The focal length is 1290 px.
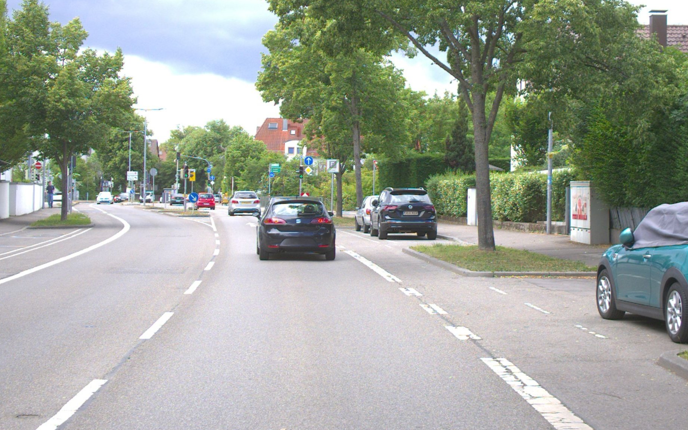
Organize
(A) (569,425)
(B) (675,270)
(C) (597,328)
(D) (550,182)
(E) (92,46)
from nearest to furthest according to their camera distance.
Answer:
(A) (569,425) → (B) (675,270) → (C) (597,328) → (D) (550,182) → (E) (92,46)

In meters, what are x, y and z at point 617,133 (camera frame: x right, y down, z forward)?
(6.60, -1.95, 31.04)

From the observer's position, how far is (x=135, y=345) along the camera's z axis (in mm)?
12995

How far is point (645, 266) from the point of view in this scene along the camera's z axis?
14149 millimetres

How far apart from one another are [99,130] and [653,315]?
40.8 m

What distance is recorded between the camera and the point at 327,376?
422 inches

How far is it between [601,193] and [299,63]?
21.1 m

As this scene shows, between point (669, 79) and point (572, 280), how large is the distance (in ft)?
20.3

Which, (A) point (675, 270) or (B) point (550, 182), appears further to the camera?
(B) point (550, 182)

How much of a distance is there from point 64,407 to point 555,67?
708 inches

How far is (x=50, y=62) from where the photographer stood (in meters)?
53.3

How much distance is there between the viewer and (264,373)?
35.9 feet

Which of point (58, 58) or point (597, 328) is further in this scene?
point (58, 58)

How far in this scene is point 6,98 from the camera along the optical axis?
52.3 metres

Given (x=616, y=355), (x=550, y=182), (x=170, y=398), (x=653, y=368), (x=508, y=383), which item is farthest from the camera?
(x=550, y=182)

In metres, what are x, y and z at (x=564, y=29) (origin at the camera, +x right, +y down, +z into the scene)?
(4.43, -3.71, 25.85)

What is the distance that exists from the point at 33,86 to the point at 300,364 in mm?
44865

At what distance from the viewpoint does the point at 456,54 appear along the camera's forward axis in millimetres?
30980

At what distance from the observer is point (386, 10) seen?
28076mm

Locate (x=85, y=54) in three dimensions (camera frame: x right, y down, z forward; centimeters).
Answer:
(-1091, -670, 5411)

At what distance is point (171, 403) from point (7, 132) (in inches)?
1874

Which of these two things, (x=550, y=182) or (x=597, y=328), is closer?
(x=597, y=328)

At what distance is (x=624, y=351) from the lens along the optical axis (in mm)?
12406
